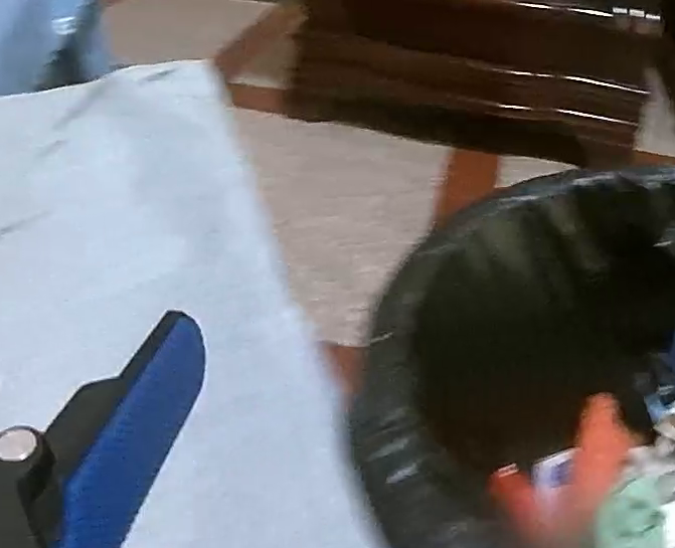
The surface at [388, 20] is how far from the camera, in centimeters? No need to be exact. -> 120 centimeters
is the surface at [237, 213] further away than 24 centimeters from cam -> yes
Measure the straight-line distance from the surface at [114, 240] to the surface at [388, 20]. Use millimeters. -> 1016 millimeters
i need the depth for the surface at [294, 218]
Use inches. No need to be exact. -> 46 inches
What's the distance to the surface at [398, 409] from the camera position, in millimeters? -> 245 millimeters
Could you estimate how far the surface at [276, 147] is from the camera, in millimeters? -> 1341 millimeters
